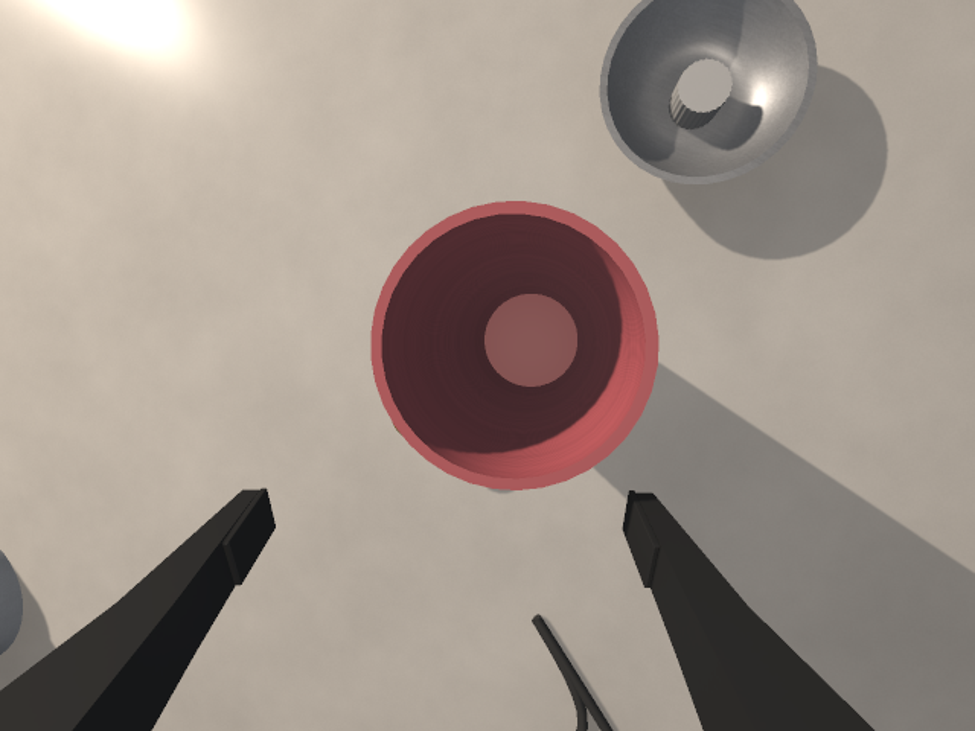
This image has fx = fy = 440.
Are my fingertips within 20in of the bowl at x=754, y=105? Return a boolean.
True
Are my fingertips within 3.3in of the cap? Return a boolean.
False
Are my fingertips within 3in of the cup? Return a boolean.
False
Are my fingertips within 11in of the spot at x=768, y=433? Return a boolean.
True
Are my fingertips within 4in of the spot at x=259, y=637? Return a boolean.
False
